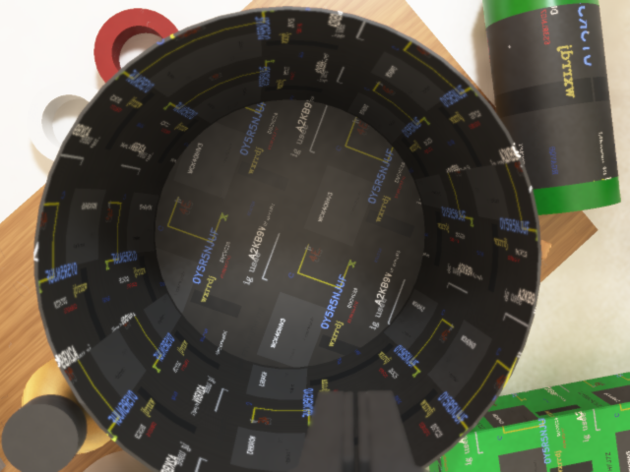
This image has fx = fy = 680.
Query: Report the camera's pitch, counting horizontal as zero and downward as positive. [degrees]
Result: 85°
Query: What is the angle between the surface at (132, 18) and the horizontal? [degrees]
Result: 0°
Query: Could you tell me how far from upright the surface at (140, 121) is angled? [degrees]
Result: 4°
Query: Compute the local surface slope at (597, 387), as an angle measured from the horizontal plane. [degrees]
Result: 90°
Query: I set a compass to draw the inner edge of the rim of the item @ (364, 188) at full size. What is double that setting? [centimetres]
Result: 19.3 centimetres
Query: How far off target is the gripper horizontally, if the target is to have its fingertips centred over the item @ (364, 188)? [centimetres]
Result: 2.4 centimetres
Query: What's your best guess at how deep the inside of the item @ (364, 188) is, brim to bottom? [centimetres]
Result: 16.1 centimetres
